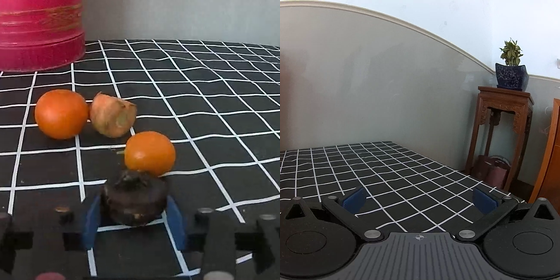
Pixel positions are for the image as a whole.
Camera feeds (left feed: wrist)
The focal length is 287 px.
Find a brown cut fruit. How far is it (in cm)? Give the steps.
Position in the image: (113, 115)
Edge pixels: (90, 109), (133, 124)
Apparent size = √((133 − 90)² + (124 − 109)²) = 46 px
True size ≈ 3.6 cm
Distance from the camera = focal length × true size / apparent size = 287 × 3.6 / 46 = 22.5 cm
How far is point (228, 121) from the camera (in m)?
0.265
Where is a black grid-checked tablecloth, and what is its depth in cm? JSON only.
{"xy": [258, 116], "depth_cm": 28.0}
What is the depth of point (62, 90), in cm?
21.7
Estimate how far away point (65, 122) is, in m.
0.205
